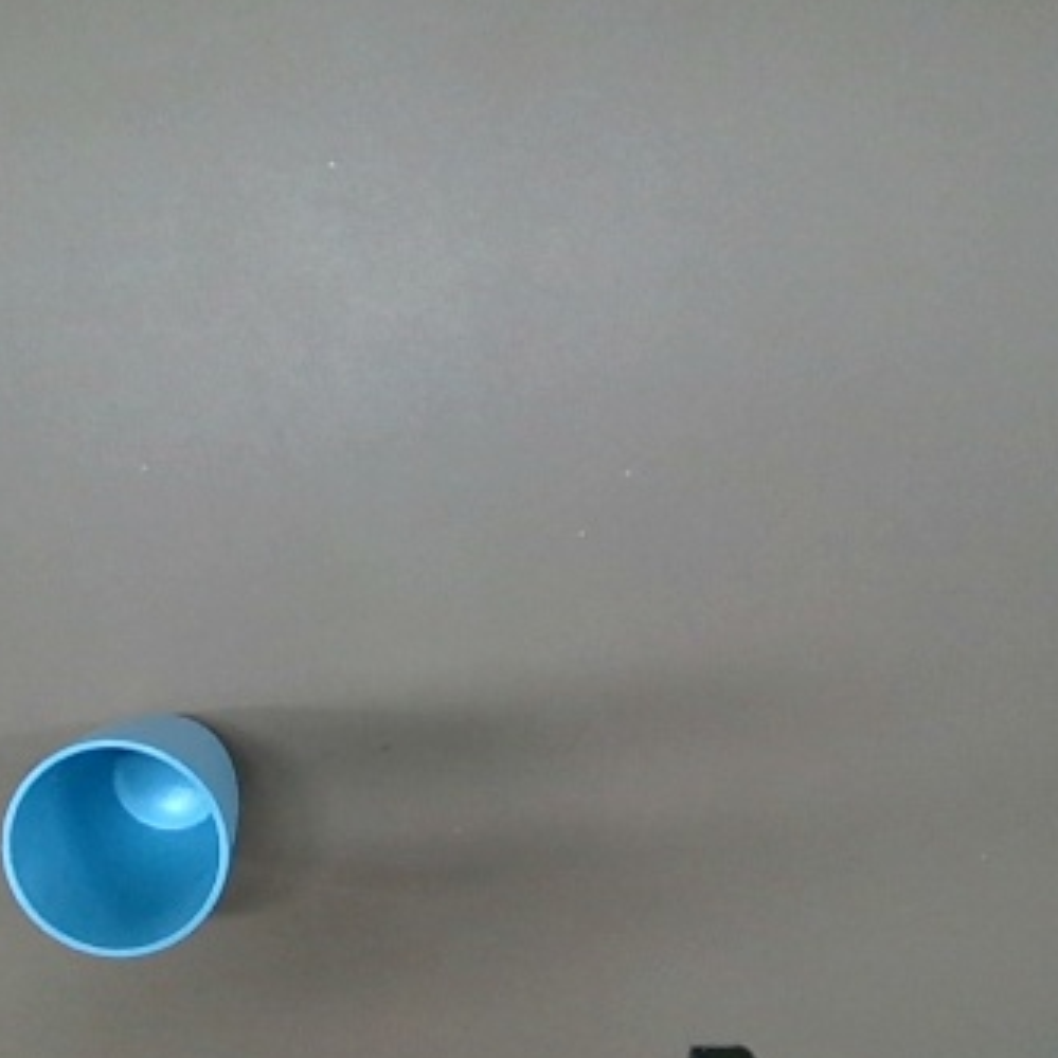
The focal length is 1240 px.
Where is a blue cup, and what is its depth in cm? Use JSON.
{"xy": [119, 830], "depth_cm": 51.8}
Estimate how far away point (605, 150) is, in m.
0.508
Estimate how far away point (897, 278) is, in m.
0.517
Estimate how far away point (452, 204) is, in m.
0.510
